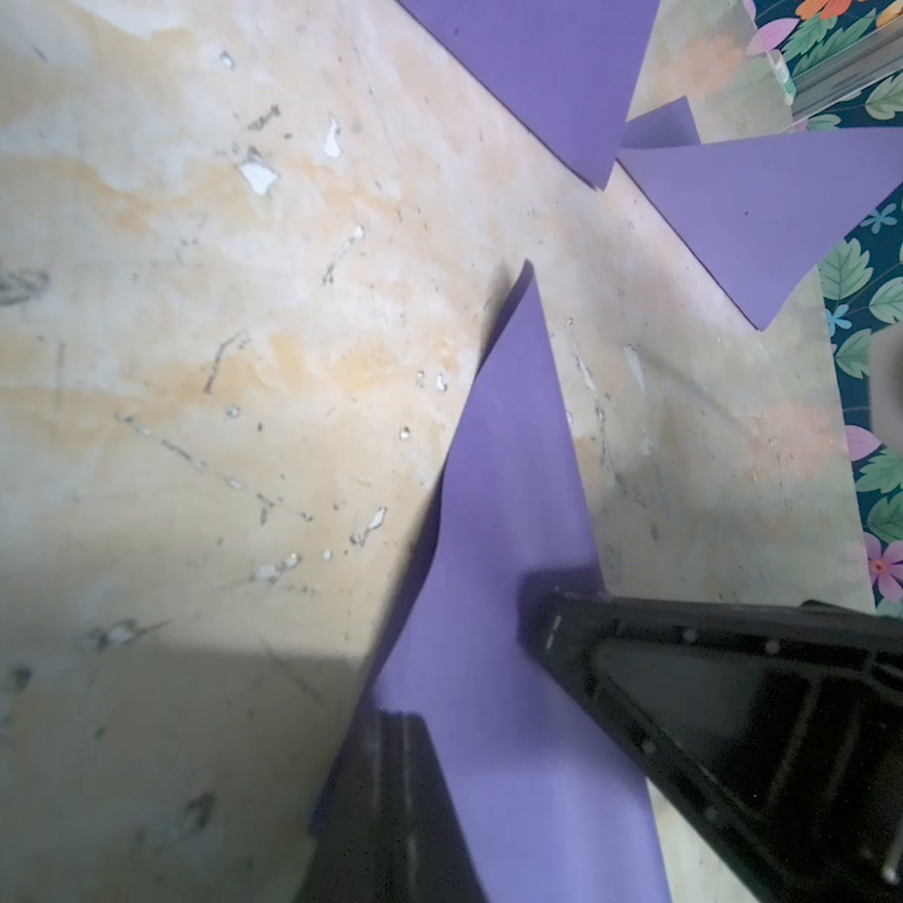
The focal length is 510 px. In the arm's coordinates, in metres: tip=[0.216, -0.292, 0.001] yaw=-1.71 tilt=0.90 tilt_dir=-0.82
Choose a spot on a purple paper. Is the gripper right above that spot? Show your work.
Purple paper: at (548, 792)
Where the gripper would land: (399, 738)
Error right in the image ≈ 0.039 m
Error up in the image ≈ -0.017 m
Image right, in the arm's axes = (cos(yaw), sin(yaw)) = (cos(-1.71), sin(-1.71)) = (-0.139, -0.990)
Image up, in the arm's axes = (-sin(yaw), cos(yaw)) = (0.990, -0.139)
Move = error right * image right + error up * image up = 0.039 * (-0.139, -0.990) + (-0.017) * (0.990, -0.139) = (-0.022, -0.036) m
New position = tip + move = (0.216, -0.292) + (-0.022, -0.036) = (0.194, -0.328) m
Length of the move = sqrt((-0.022)^2 + (-0.036)^2) = 0.042 m
Lined up (within 0.02 m)? 0.042 >= 0.02, so no
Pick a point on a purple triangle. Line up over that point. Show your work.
Purple triangle: at (553, 54)
Where the gripper would land: (399, 738)
Error right in the image ≈ 0.061 m
Error up in the image ≈ 0.179 m
Image right, in the arm's axes = (cos(yaw), sin(yaw)) = (cos(-1.71), sin(-1.71)) = (-0.139, -0.990)
Image up, in the arm's axes = (-sin(yaw), cos(yaw)) = (0.990, -0.139)
Move = error right * image right + error up * image up = 0.061 * (-0.139, -0.990) + 0.179 * (0.990, -0.139) = (0.169, -0.085) m
New position = tip + move = (0.216, -0.292) + (0.169, -0.085) = (0.385, -0.377) m
Length of the move = sqrt(0.169^2 + (-0.085)^2) = 0.189 m
Lined up before moving (within 0.02 m)? 0.189 >= 0.02, so no
